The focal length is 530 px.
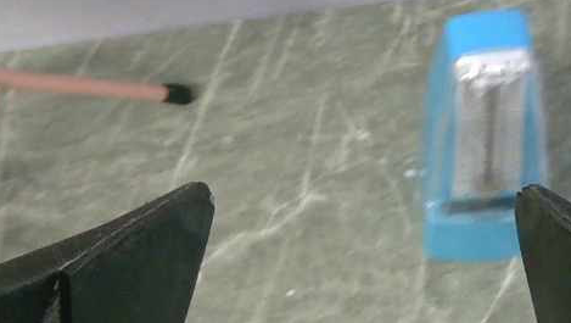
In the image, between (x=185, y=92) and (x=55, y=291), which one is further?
(x=185, y=92)

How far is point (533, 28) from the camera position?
442mm

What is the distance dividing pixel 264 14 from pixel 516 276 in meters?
0.342

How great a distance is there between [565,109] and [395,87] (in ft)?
0.481

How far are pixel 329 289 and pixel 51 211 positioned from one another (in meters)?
0.262

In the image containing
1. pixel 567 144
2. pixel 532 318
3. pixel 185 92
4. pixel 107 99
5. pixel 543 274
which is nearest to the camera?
pixel 543 274

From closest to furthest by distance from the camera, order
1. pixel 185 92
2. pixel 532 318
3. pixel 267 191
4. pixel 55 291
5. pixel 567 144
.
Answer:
pixel 55 291, pixel 532 318, pixel 567 144, pixel 267 191, pixel 185 92

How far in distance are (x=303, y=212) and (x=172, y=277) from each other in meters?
0.307

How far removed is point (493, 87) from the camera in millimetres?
233

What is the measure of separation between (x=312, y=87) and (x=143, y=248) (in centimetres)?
38.1

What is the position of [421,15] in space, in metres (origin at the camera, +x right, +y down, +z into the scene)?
(0.129, -0.139, 0.482)

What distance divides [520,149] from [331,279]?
7.41 inches

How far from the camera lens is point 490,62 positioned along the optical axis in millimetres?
225

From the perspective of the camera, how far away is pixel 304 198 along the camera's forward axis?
0.441 meters

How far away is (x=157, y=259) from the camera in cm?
12.4

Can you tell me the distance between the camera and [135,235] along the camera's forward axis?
0.373 ft

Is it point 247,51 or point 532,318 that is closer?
point 532,318

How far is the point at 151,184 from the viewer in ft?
1.606

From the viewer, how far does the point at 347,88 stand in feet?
1.550

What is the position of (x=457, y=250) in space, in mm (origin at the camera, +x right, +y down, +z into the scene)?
(123, 64, 368)

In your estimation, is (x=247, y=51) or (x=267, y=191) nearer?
(x=267, y=191)

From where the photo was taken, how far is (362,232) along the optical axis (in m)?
0.415

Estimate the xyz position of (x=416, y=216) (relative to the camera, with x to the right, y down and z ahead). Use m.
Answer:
(0.103, 0.043, 0.407)
